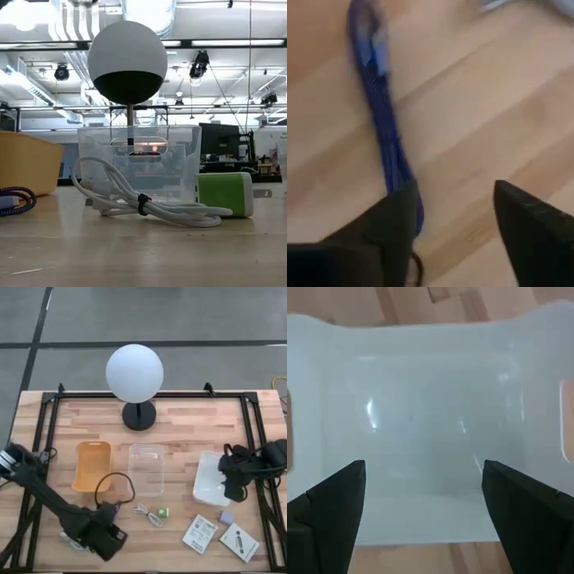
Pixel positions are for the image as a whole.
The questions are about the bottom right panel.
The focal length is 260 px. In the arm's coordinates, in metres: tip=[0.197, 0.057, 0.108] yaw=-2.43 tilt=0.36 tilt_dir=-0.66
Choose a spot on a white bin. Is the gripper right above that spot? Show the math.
White bin: pixel (429, 407)
Going straight down, the gripper lands at: (427, 451)
Error right in the picture: about 0.002 m
Error up in the picture: about 0.039 m
Picture right, in the arm's axes = (cos(yaw), sin(yaw)) = (cos(-2.43), sin(-2.43)) = (-0.757, -0.653)
Picture up, in the arm's axes = (-sin(yaw), cos(yaw)) = (0.653, -0.757)
Move = error right * picture right + error up * picture up = 0.002 * (-0.757, -0.653) + 0.039 * (0.653, -0.757) = (0.024, -0.031) m
New position = tip + move = (0.197, 0.057) + (0.024, -0.031) = (0.221, 0.026) m
Distance to move = sqrt(0.024^2 + (-0.031)^2) = 0.039 m
Lined up (within 0.02 m)? 0.039 >= 0.02, so no
